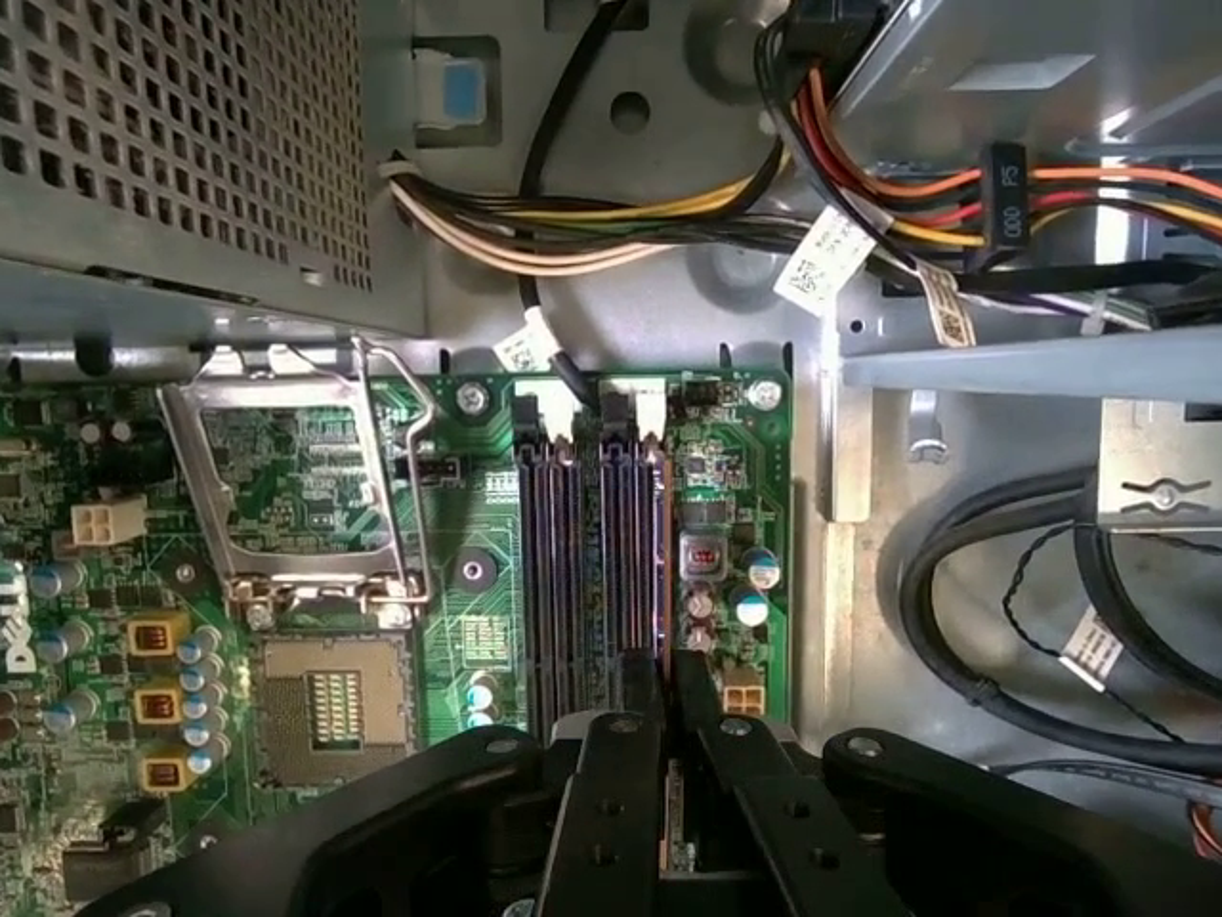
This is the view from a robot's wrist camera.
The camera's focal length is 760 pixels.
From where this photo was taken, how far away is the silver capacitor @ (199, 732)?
189mm
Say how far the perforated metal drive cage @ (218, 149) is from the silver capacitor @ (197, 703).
146mm
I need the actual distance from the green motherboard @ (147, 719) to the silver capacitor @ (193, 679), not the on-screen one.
17mm
